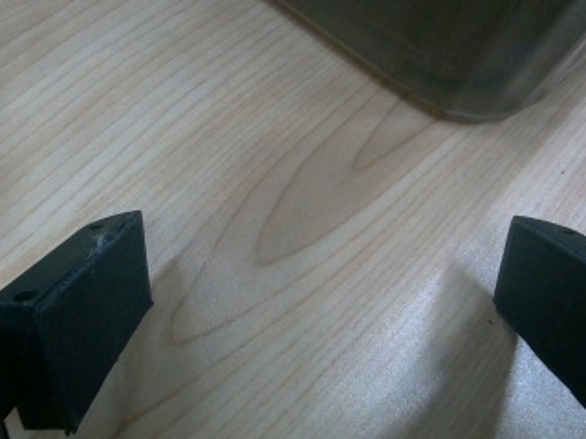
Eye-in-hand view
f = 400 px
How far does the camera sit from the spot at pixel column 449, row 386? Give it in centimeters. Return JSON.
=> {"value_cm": 9.1}
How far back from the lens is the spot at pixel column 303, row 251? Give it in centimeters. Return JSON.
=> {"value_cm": 10.4}
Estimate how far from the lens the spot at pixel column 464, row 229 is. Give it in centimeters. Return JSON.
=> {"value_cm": 10.8}
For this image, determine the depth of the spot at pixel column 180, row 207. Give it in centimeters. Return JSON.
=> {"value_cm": 10.9}
